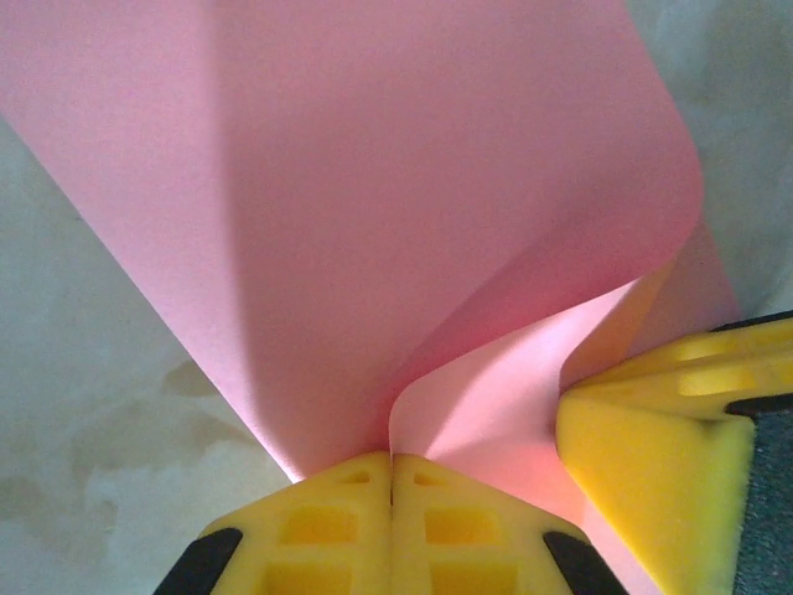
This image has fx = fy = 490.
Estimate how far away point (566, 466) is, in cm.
9.7
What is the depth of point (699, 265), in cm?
10.4
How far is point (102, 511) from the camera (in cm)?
8.3
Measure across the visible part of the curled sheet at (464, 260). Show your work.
Actual size ≈ 11.7 cm
Endpoints: (119, 260), (716, 260)
Size in pixels = 716 − 119 = 597 px
